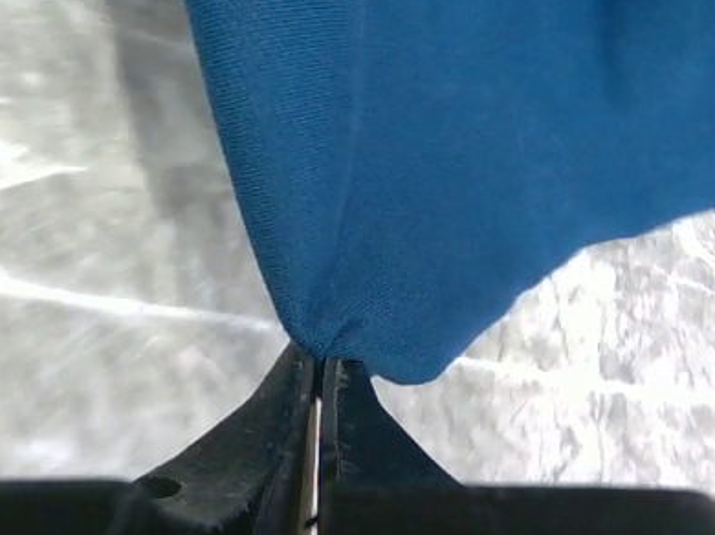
Do you think the point at (197, 114) or the point at (457, 411) is closer to the camera? -> point at (197, 114)
Do you think the point at (543, 270) or the point at (389, 162) is closer to the camera? -> point at (389, 162)
Do you think the point at (648, 270) or the point at (341, 396) is closer to the camera? -> point at (341, 396)
How far back from the lens is the point at (131, 189), in metres? Digits only. -> 0.210
